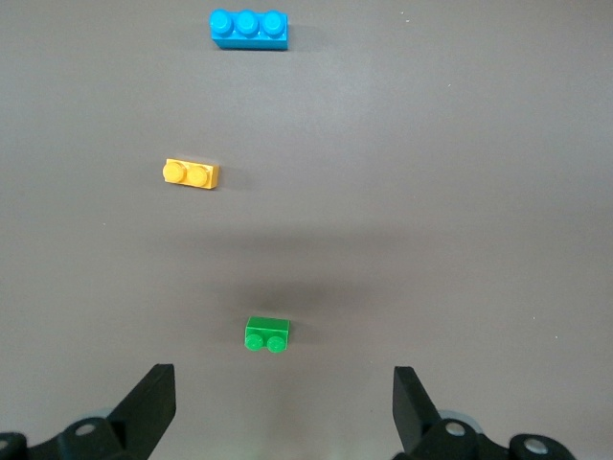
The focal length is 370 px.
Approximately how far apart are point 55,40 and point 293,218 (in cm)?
39.9

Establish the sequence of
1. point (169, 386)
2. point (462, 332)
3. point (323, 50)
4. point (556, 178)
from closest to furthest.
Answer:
1. point (169, 386)
2. point (323, 50)
3. point (556, 178)
4. point (462, 332)

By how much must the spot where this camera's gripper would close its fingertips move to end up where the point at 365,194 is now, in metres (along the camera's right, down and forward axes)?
(0.092, -0.121, 0.380)

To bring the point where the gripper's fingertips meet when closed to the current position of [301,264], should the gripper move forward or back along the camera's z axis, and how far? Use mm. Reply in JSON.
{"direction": "forward", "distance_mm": 403}

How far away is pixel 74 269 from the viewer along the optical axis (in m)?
0.57

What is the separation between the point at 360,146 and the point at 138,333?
454mm

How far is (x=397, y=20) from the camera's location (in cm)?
49.1

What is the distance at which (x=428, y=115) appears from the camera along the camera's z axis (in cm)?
51.9

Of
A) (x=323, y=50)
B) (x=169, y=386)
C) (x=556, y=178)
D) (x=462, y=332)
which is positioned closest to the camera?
(x=169, y=386)

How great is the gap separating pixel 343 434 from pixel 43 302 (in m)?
0.54

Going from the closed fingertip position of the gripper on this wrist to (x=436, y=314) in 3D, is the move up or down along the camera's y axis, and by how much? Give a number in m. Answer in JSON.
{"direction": "down", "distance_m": 0.066}

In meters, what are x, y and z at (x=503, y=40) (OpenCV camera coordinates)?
(0.262, -0.261, 0.497)

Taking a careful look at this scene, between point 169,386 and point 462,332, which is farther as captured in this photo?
point 462,332

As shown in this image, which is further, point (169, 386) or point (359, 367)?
point (359, 367)

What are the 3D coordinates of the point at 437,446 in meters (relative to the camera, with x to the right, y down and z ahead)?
(0.035, 0.058, 0.101)

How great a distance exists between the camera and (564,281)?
577 millimetres

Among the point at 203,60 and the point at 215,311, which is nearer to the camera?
the point at 203,60

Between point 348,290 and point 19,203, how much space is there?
0.51 meters

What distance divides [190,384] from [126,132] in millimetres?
409

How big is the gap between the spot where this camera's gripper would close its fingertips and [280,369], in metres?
0.47

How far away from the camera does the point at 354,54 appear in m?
0.50

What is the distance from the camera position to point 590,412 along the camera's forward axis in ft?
2.08

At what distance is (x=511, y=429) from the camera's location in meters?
0.64

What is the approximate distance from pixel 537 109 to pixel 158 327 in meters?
0.65

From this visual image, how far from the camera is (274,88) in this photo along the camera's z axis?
510 millimetres

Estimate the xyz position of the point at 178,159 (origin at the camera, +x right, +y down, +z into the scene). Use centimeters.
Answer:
(-18.7, -10.7, 53.0)

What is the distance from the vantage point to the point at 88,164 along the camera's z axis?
530 millimetres
